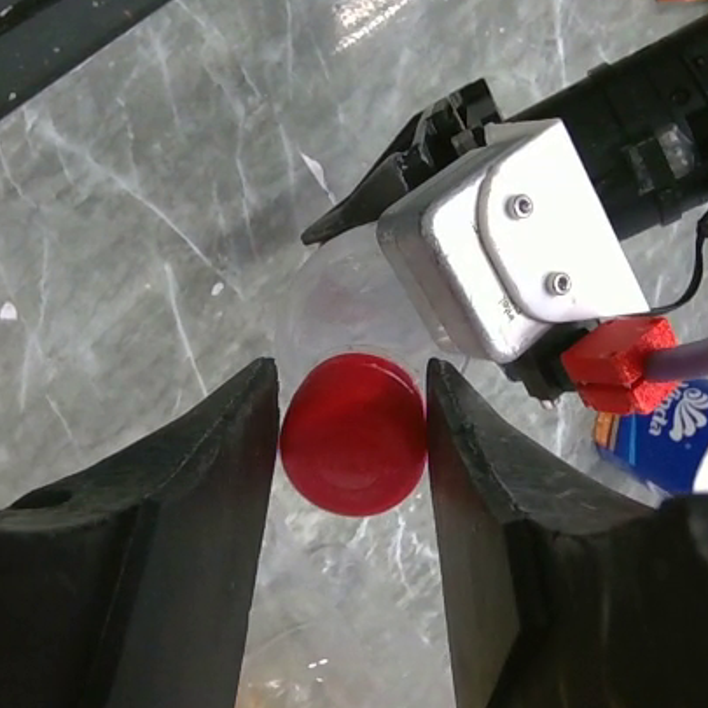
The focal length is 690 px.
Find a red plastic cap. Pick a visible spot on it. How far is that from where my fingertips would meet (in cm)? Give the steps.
Where the fingertips would meet: at (348, 377), depth: about 14.9 cm
Red plastic cap: at (354, 427), depth: about 14.3 cm
Ahead = object depth - fingertip depth = 14.3 - 14.9 = -0.6 cm
Right of the fingertips: about 0.1 cm
Down from the fingertips: about 1.0 cm
Straight-line distance = sqrt(ahead^2 + right^2 + down^2) = sqrt((-0.6)^2 + 0.1^2 + 1.0^2) = 1.2 cm
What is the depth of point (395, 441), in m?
0.14
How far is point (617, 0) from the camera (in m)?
0.46
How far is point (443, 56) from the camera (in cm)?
41.0
